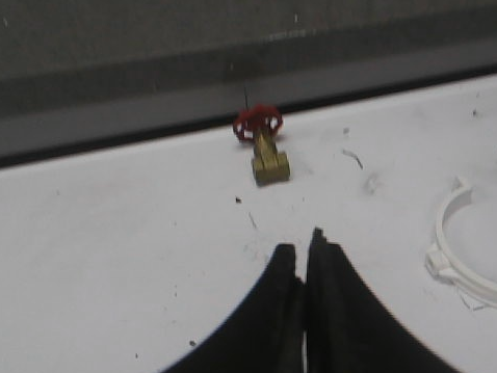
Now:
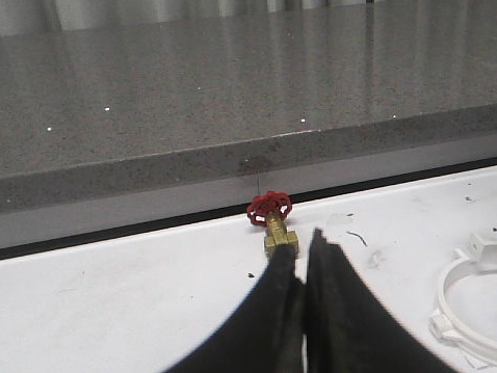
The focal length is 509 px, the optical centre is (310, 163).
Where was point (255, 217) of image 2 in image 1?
[242, 134]
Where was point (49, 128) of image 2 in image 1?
[5, 20]
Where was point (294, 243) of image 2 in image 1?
[285, 165]
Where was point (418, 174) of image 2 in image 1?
[423, 80]
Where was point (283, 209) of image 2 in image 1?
[273, 124]
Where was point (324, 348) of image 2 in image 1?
on the gripper
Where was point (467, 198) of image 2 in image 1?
[474, 114]
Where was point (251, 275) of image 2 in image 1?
[238, 200]
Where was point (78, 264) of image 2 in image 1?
[51, 179]
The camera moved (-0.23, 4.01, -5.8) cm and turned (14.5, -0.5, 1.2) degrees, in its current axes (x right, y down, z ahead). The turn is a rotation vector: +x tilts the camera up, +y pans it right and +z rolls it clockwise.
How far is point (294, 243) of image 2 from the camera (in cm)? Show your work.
In image 1: (285, 165)
Lens distortion: small
Without the rotation = (285, 165) rotated by (-14.5, 0.5, -1.2) degrees = (290, 297)
Parallax in y = 297 - 243 = 54 px
Pixels from centre = 297 - 163 = 134 px
Depth = (focal length · move down - pixels from centre · move ahead) / parallax = (509 · 4.01 - 134 · (-5.8)) / 54 = (2041.09 - (-777.2)) / 54 = 2818.29 / 54 = 52.2 cm
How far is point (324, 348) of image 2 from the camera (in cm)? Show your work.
In image 1: it moves with the camera, so can't triangulate
Depth ≈ 8.5 cm
